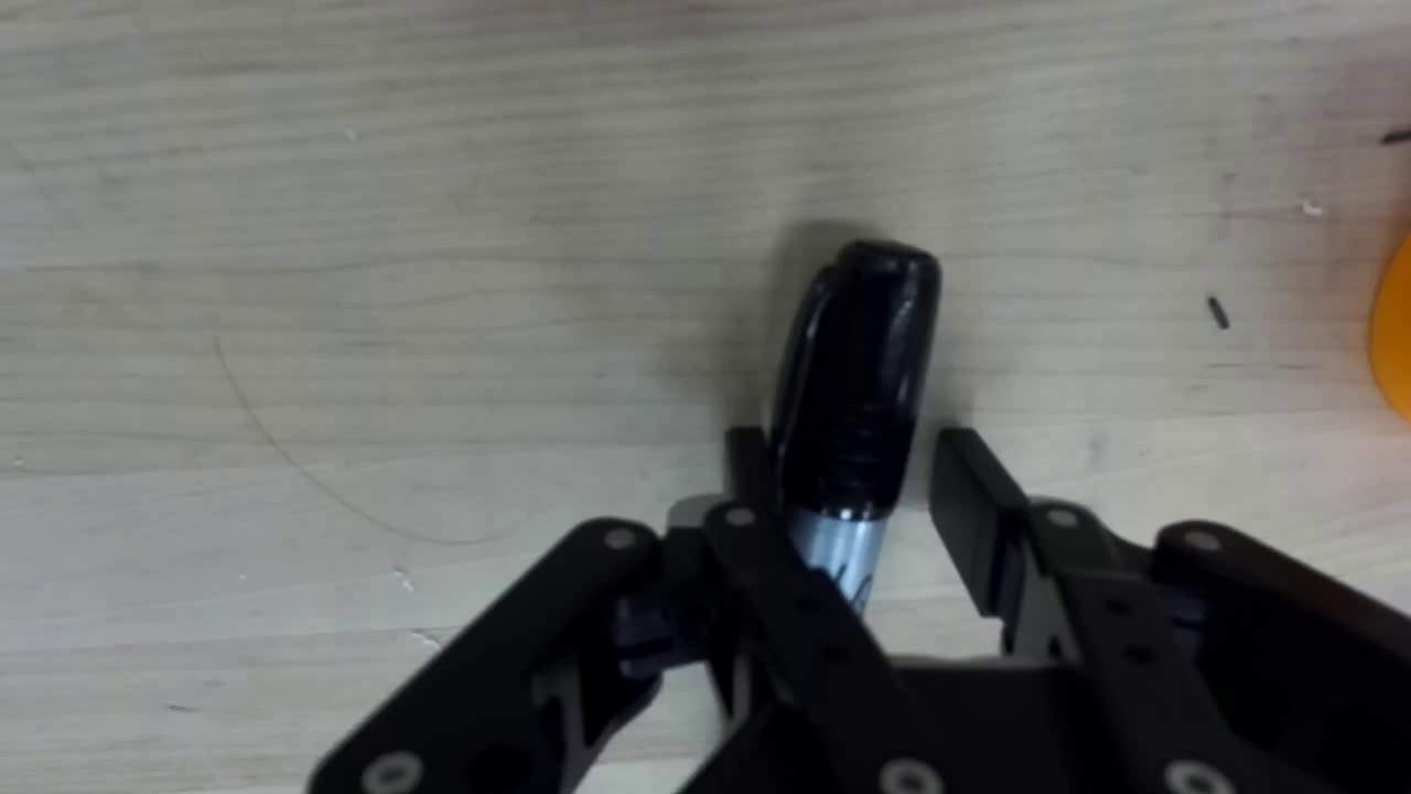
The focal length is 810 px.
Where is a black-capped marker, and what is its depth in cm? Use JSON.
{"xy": [865, 374], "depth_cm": 14.4}
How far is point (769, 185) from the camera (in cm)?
15.0
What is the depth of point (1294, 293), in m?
0.162
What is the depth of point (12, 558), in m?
0.171
